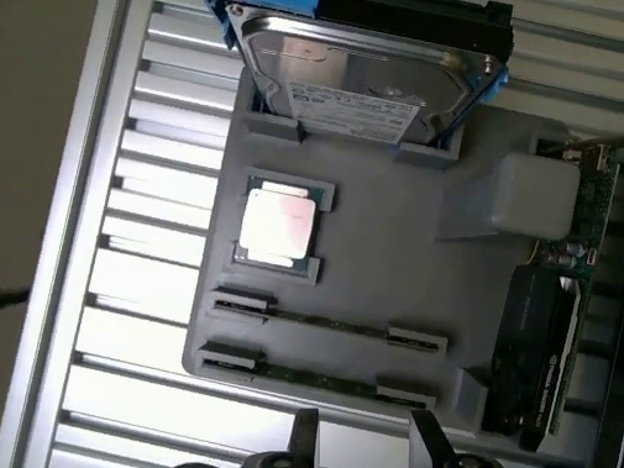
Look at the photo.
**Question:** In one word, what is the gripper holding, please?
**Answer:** Nothing

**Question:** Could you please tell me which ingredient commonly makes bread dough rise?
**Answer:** Yeast

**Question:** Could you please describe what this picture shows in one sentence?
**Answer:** A gray holder with computer parts, including a processor, memory sticks, a hard drive and a graphics card, sits on a slatted metal surface, with gripper fingers at the bottom edge.

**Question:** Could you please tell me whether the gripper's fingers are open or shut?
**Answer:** They are open.

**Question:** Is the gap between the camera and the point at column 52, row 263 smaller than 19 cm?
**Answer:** nope

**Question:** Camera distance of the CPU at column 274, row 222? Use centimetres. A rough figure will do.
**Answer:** 30

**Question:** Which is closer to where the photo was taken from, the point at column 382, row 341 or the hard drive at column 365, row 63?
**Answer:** hard drive at column 365, row 63

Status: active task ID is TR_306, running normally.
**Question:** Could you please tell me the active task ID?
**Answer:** TR_306

